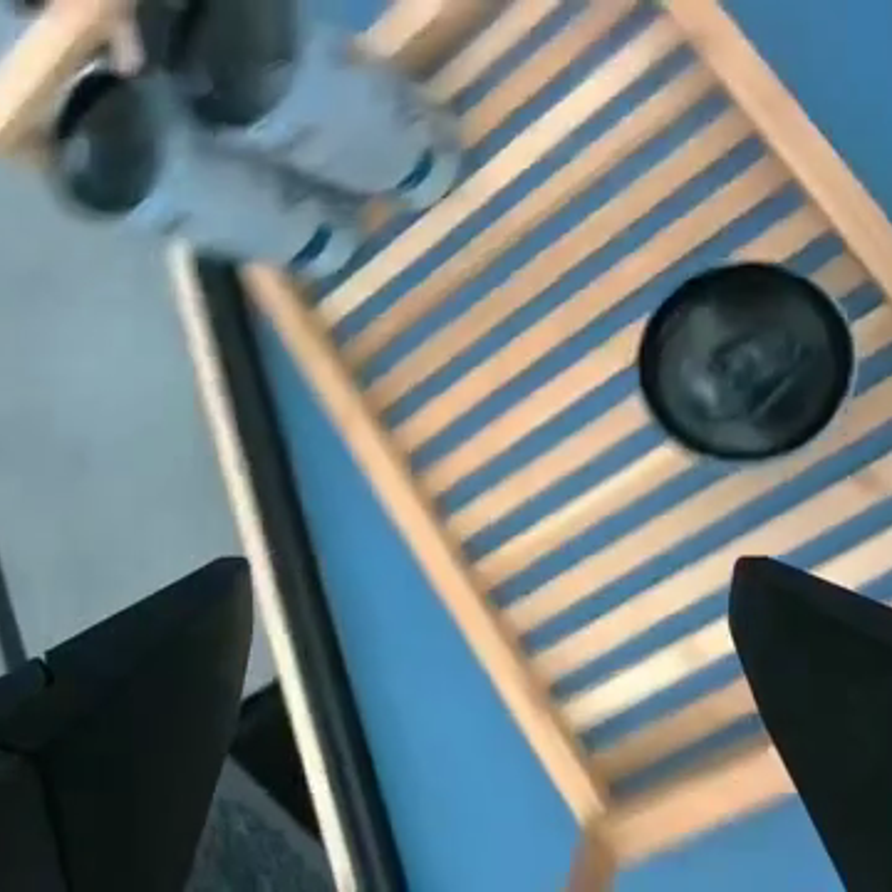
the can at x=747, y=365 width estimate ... 5.4 cm
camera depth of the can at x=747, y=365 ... 21.3 cm
